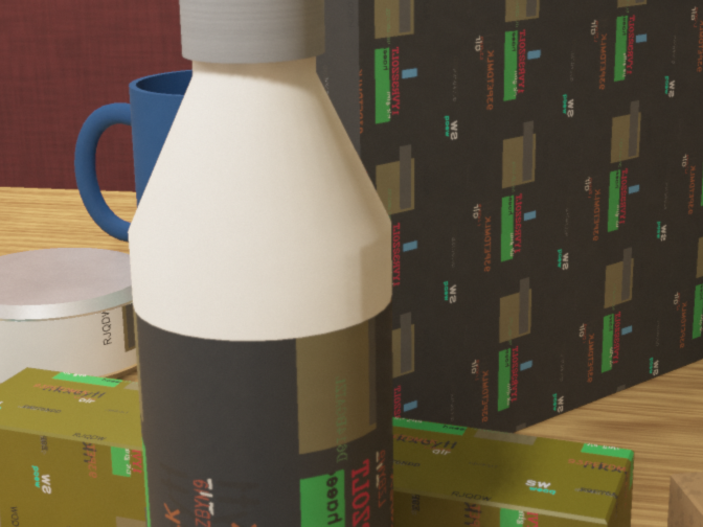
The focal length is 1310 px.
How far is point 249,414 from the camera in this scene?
0.268 meters

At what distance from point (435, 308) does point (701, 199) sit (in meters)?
0.136

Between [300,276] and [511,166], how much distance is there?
17.7cm

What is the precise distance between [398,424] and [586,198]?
12.4 centimetres

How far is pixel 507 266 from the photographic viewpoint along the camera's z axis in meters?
0.433

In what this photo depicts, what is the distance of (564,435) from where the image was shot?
453 millimetres

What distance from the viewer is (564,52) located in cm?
42.8

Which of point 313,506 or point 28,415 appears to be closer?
point 313,506

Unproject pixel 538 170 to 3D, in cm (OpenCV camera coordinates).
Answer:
(6.1, -3.0, 43.2)

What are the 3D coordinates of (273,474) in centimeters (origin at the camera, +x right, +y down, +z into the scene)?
(-1.6, 4.4, 27.2)

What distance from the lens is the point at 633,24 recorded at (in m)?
0.447

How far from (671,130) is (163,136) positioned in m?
0.215

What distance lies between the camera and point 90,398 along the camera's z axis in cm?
39.3

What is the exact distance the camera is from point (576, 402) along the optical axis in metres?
0.473

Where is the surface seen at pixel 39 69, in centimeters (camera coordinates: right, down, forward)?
(-27.3, -17.0, 113.8)

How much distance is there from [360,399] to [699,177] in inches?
10.07

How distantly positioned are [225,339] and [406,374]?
157 millimetres

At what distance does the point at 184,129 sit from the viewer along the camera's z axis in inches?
10.59

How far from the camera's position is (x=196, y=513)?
0.914 feet
